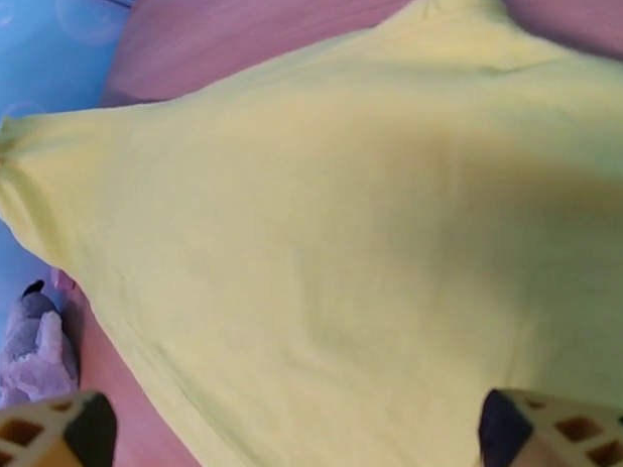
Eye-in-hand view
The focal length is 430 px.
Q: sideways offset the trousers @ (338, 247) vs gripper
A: Right by 1.3 cm
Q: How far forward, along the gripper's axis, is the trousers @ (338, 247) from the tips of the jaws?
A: 9.4 cm
